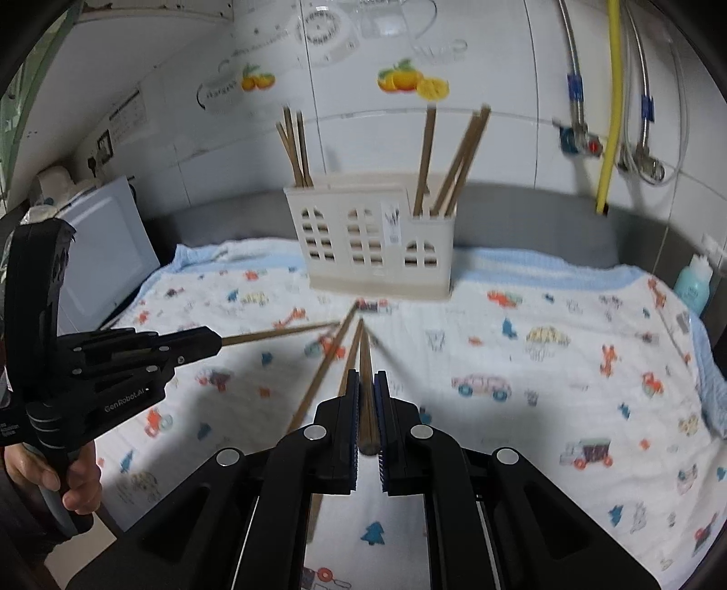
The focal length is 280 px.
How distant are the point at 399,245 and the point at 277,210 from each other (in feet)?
0.832

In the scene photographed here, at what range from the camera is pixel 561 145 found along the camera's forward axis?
284mm

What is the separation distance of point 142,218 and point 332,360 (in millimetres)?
691

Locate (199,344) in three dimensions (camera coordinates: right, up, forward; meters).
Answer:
(-0.115, -0.025, 0.172)

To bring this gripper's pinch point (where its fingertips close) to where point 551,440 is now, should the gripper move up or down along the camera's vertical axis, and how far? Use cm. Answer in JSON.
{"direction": "down", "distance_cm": 7.4}

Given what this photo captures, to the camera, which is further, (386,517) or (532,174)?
(532,174)

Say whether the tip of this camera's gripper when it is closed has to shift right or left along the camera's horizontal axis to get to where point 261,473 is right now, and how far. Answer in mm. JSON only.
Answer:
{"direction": "left", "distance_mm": 28}

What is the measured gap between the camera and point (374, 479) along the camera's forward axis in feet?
0.591

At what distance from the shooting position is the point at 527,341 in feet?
0.857

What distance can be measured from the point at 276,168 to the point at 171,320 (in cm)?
30.8

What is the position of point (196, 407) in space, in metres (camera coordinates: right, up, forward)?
(-0.174, -0.104, 0.243)

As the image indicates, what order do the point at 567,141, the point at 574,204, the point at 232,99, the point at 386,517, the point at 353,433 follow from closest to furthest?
the point at 353,433 → the point at 386,517 → the point at 567,141 → the point at 574,204 → the point at 232,99

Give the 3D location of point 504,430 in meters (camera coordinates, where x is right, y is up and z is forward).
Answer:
(0.117, -0.101, 0.194)

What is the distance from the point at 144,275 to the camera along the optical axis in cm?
48.9

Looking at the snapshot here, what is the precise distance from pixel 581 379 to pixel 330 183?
0.372m

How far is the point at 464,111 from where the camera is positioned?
0.302 metres

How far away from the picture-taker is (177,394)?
25.7 cm

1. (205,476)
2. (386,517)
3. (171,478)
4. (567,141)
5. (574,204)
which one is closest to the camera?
(205,476)

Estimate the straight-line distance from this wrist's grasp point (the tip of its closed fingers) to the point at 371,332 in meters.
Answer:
0.175

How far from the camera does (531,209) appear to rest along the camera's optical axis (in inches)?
13.44

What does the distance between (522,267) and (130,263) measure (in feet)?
2.459

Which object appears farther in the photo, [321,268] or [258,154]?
[258,154]

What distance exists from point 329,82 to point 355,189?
0.222 m

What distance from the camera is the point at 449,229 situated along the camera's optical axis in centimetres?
27.5

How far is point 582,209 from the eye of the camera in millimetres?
312

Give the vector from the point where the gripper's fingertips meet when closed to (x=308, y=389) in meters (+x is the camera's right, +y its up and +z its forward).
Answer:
(-0.052, -0.040, 0.123)

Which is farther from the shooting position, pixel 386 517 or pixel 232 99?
pixel 232 99
